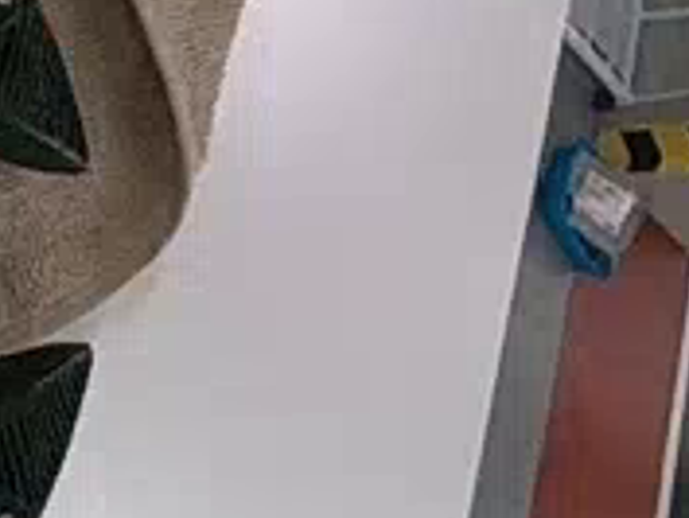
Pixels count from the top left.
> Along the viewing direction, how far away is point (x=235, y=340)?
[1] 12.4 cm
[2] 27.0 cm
[2]
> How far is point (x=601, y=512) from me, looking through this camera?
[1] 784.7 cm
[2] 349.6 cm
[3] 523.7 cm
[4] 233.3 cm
[4]
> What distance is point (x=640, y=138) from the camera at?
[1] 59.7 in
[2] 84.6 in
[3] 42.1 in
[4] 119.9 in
[2]
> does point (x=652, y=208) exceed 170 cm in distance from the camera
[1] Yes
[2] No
[1]
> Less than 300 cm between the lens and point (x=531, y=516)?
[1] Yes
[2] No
[1]
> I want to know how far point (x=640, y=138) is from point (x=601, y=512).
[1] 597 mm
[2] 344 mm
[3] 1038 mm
[3]
